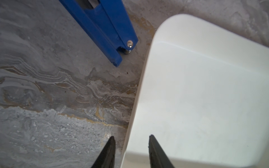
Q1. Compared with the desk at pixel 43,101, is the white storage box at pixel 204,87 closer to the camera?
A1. no

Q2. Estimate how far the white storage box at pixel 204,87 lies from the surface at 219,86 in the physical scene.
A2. Estimated: 2.4 centimeters.

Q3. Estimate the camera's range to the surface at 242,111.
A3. Depth: 14.4 centimeters.

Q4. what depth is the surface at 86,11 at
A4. The depth is 7.8 centimeters.

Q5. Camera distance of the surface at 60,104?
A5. The surface at 60,104 sits about 11.4 centimeters away.

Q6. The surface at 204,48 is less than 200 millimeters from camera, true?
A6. yes

